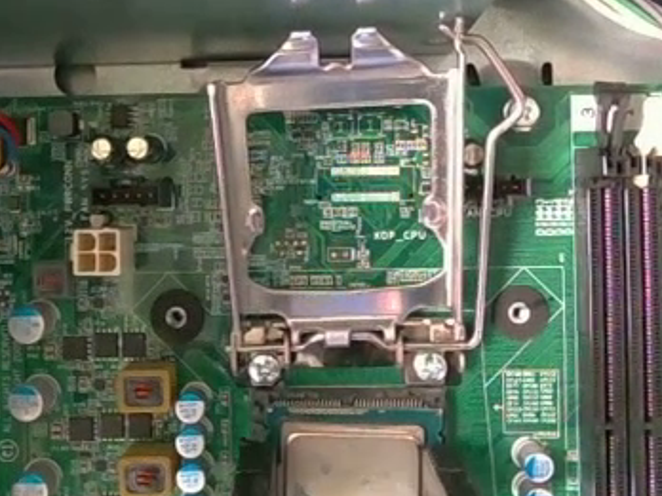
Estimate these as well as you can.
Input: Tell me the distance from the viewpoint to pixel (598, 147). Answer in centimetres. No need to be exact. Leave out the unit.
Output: 16
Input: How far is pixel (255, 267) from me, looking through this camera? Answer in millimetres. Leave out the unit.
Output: 166
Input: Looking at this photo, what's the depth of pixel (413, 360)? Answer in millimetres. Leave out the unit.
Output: 165
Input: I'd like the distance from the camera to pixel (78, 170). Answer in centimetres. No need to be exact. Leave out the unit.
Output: 16
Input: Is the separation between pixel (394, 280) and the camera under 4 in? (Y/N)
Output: N.
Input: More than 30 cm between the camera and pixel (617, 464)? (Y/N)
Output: N.
